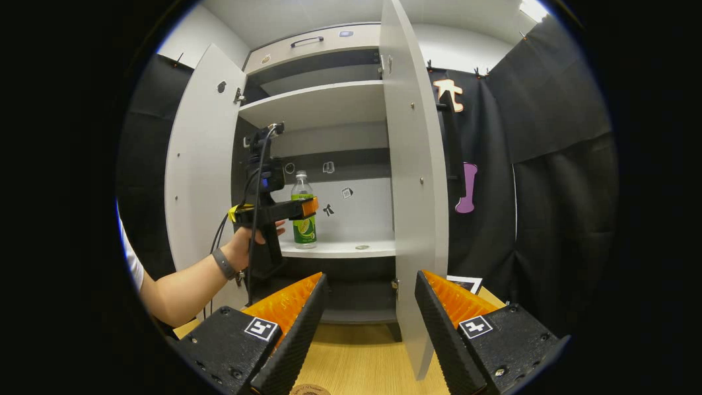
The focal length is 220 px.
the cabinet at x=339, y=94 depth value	51 cm
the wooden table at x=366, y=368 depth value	36 cm
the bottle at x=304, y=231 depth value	57 cm
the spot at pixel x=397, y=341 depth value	47 cm
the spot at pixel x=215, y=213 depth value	51 cm
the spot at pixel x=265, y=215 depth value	31 cm
